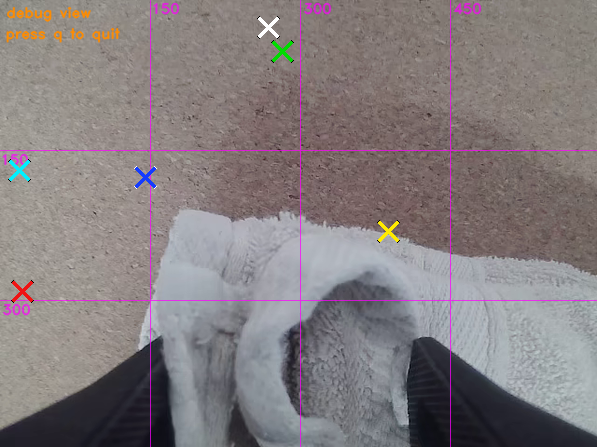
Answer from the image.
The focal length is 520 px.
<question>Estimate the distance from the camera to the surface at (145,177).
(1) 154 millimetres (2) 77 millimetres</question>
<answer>(1) 154 millimetres</answer>
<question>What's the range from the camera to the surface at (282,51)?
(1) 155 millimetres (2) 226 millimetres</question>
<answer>(1) 155 millimetres</answer>
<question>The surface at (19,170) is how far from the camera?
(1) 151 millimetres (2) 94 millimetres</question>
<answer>(1) 151 millimetres</answer>
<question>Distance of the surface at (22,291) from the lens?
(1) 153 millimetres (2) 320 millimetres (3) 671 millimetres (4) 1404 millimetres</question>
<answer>(1) 153 millimetres</answer>
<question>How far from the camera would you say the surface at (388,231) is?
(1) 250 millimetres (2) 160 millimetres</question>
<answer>(2) 160 millimetres</answer>
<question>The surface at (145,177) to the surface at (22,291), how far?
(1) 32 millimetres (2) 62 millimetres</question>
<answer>(2) 62 millimetres</answer>
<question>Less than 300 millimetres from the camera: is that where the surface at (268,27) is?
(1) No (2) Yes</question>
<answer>(2) Yes</answer>
